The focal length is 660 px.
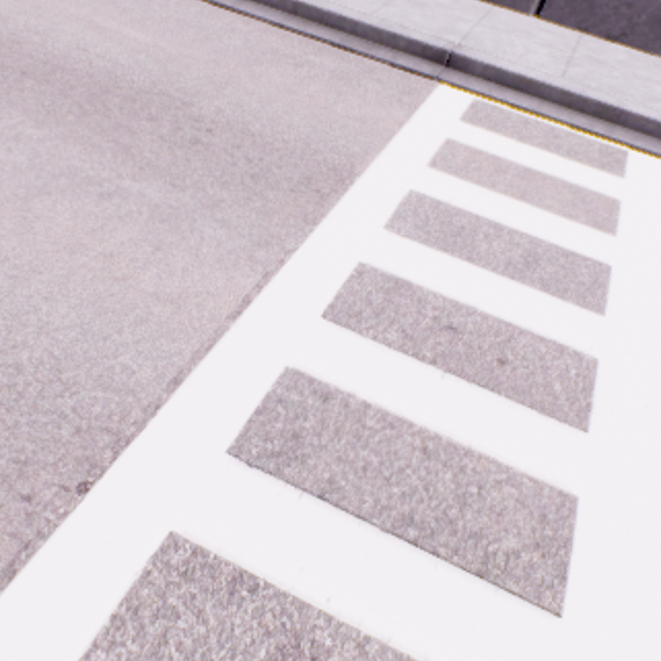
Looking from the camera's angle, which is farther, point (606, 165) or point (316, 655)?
point (606, 165)

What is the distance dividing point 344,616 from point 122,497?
4.01 ft

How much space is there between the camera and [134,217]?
4.98 m

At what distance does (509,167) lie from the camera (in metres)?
7.14

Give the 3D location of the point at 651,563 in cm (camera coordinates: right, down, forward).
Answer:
(171, 128, 366)

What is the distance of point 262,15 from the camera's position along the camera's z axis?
8.91m

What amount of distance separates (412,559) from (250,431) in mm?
1112

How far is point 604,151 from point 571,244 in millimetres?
2435

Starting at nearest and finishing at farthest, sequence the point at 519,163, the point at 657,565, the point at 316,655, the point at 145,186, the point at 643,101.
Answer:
the point at 316,655 < the point at 657,565 < the point at 145,186 < the point at 519,163 < the point at 643,101

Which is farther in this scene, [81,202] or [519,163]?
[519,163]

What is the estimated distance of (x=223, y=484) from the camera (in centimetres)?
336

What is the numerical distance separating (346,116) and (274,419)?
14.6 ft

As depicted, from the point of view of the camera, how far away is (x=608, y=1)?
34.1ft

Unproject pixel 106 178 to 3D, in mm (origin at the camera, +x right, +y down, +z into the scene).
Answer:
(-1848, -1219, 5303)

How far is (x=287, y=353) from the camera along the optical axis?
13.9 feet

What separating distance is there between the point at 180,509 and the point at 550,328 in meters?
3.20

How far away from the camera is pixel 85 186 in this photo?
16.9 feet

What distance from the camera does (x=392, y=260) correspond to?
5337mm

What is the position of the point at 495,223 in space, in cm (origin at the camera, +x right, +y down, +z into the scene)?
(143, -93, 617)

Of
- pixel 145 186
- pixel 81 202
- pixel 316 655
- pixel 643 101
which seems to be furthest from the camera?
pixel 643 101

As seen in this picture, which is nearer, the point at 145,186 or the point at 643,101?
the point at 145,186

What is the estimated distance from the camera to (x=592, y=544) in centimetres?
366

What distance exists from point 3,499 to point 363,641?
183 centimetres
